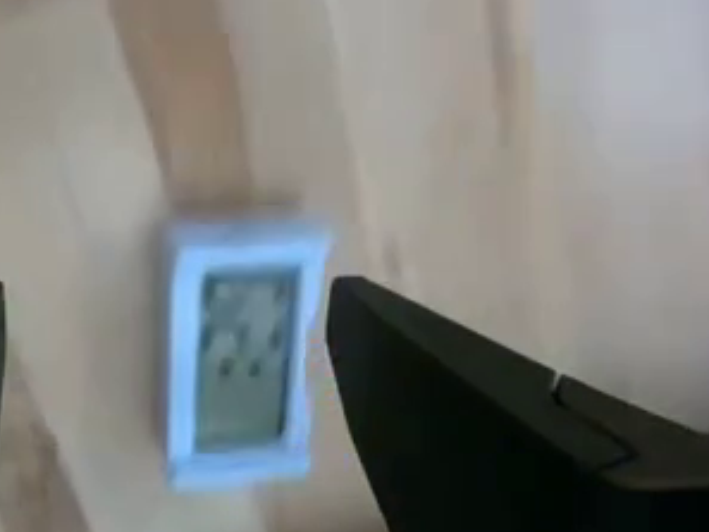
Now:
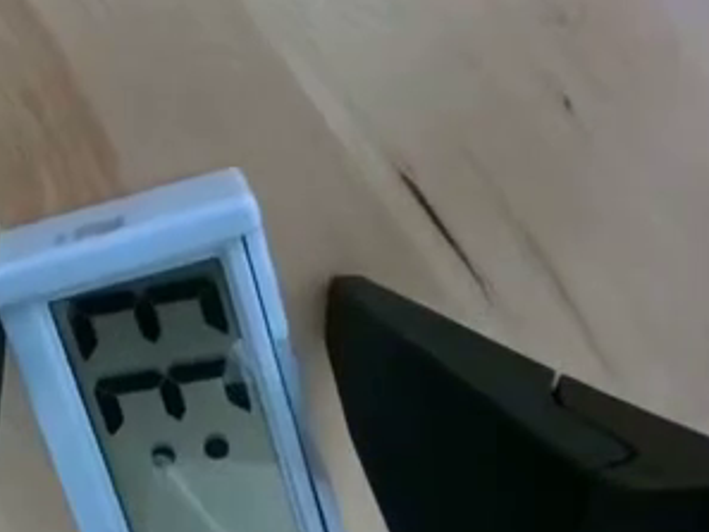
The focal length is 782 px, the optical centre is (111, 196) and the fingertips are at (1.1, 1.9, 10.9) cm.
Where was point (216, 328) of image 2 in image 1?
[278, 307]
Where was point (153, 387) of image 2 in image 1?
[232, 331]
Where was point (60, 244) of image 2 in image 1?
[221, 245]
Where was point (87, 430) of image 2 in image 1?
[193, 346]
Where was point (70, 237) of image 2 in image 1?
[227, 242]
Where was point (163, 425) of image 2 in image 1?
[230, 353]
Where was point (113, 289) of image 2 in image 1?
[236, 274]
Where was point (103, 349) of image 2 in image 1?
[215, 304]
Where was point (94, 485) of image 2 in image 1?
[187, 377]
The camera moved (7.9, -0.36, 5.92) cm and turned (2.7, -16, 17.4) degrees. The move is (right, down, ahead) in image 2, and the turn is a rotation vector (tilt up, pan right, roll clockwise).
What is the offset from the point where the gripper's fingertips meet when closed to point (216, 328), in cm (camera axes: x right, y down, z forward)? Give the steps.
In image 1: (278, 307)
Lens distortion: small
With the camera's turn undone = (278, 307) rotated by (-2.7, 16, -17.4) degrees = (563, 262)
Shift in x = 563 − 216 = 347 px
Pixels from centre = 563 − 111 = 452 px
Depth = (focal length × move right − pixels from centre × move ahead) ÷ shift = (782 × 7.9 − 452 × 5.92) ÷ 347 = (6177.8 − 2675.84) ÷ 347 = 3501.96 ÷ 347 = 10.1 cm
Right of the camera = (x − centre x) × depth ÷ focal length = (216 − 111) × 10.1 ÷ 782 = 1.4 cm
Down from the camera = (y − centre y) × depth ÷ focal length = (328 − 196) × 10.1 ÷ 782 = 1.7 cm
From the fingertips = (right, down, depth) − fingertips = (1.4, 1.7, 10.1) − (1.1, 1.9, 10.9) = (0.3, -0.2, -0.8) cm
Between the fingers? yes
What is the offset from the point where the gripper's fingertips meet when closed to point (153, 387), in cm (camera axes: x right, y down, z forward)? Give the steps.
In image 1: (232, 331)
Lens distortion: small
With the camera's turn undone = (232, 331) rotated by (-2.7, 16, -17.4) degrees = (517, 301)
Shift in x = 517 − 153 = 364 px
Pixels from centre = 517 − 111 = 406 px
Depth = (focal length × move right − pixels from centre × move ahead) ÷ shift = (782 × 7.9 − 406 × 5.92) ÷ 364 = (6177.8 − 2403.52) ÷ 364 = 3774.28 ÷ 364 = 10.4 cm
Right of the camera = (x − centre x) × depth ÷ focal length = (153 − 111) × 10.4 ÷ 782 = 0.6 cm
Down from the camera = (y − centre y) × depth ÷ focal length = (387 − 196) × 10.4 ÷ 782 = 2.5 cm
From the fingertips = (right, down, depth) − fingertips = (0.6, 2.5, 10.4) − (1.1, 1.9, 10.9) = (-0.5, 0.6, -0.5) cm
Between the fingers? yes
